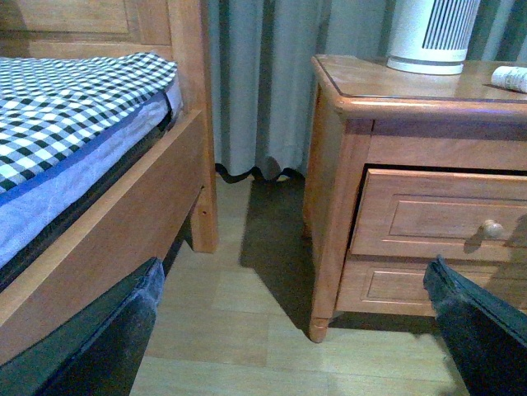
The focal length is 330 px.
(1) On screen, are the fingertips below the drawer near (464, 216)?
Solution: yes
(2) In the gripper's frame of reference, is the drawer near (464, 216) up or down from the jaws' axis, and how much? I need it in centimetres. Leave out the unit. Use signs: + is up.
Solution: -17.6
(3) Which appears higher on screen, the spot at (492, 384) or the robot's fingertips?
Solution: the robot's fingertips
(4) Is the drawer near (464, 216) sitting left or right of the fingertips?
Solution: right
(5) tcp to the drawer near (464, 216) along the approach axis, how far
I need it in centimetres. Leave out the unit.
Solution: 30.8
